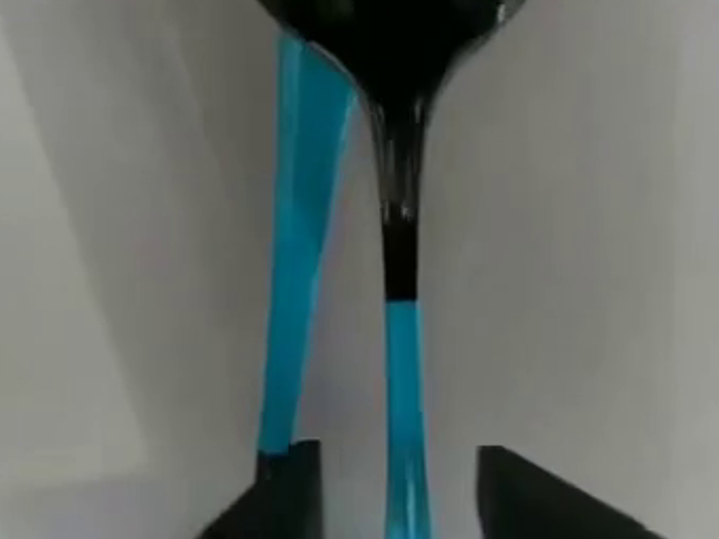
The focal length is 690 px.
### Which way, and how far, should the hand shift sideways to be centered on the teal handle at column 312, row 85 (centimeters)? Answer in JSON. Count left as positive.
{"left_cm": 1.6}

